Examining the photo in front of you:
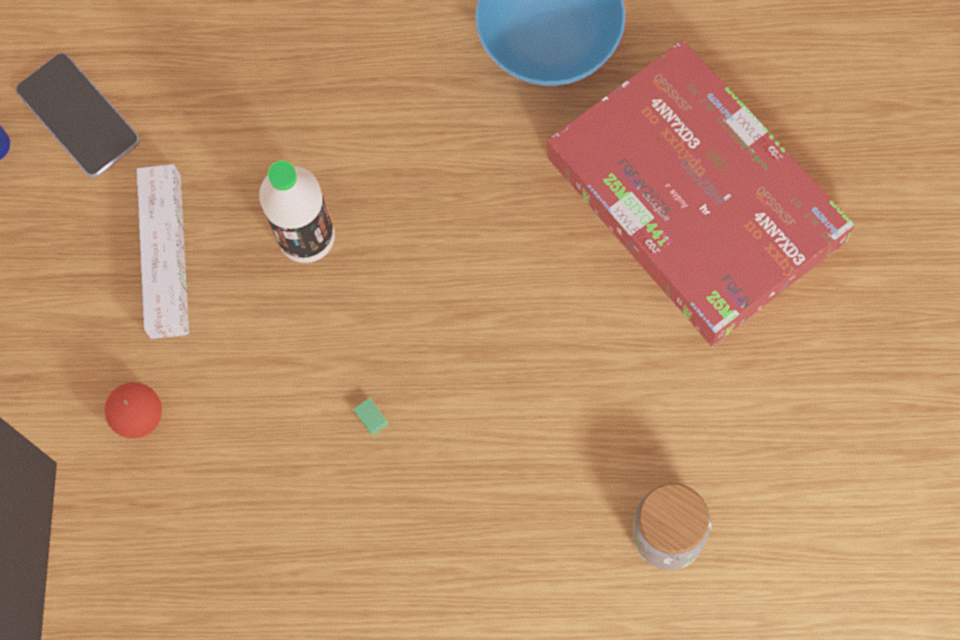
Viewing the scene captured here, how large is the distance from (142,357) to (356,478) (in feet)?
0.945

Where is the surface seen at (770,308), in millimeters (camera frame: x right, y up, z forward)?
(331, 13, 1940)

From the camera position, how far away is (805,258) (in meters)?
1.899

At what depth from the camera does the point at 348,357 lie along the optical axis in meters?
1.943

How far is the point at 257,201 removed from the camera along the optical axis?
200.6 centimetres

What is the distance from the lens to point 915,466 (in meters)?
1.878

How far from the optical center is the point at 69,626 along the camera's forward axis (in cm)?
186.3

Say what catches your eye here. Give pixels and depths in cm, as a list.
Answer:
- box (698, 191): 192.9 cm
- block (370, 416): 190.5 cm

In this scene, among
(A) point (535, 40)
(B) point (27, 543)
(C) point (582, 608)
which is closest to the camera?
(B) point (27, 543)

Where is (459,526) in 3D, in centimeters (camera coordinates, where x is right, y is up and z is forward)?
(-2.3, -22.8, 187.9)

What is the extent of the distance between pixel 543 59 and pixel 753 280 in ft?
1.255

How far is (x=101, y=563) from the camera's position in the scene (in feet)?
6.177

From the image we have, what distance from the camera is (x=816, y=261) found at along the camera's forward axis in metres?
1.933

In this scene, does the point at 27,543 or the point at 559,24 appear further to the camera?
the point at 559,24

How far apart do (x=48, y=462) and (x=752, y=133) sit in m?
0.859

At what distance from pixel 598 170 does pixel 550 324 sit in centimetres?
18.4

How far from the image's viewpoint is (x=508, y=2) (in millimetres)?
2049

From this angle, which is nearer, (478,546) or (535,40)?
(478,546)
